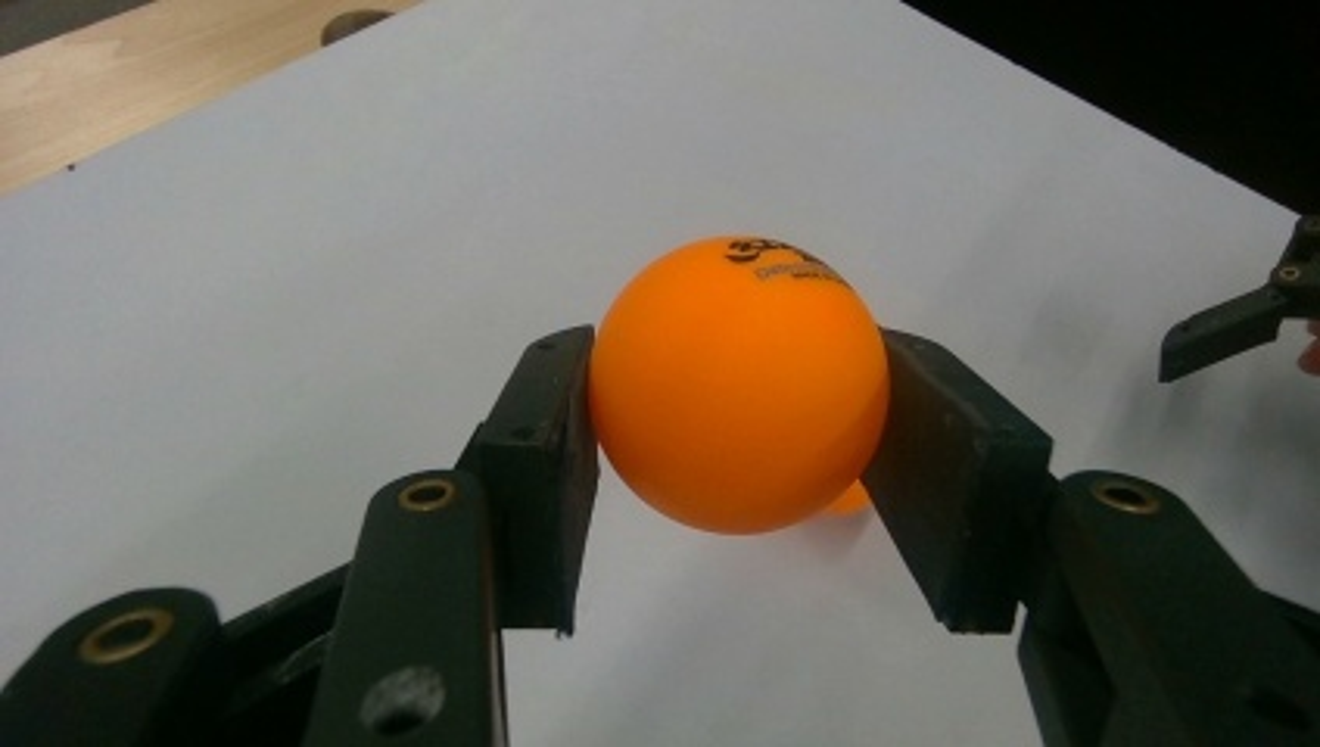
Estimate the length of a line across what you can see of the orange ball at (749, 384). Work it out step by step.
Physical size ≈ 4.0 cm
Endpoints: (589, 384), (888, 384)
Apparent size = 888 - 589 = 299 px
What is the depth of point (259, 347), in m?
0.226
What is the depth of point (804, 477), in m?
0.084
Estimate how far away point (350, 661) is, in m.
0.051
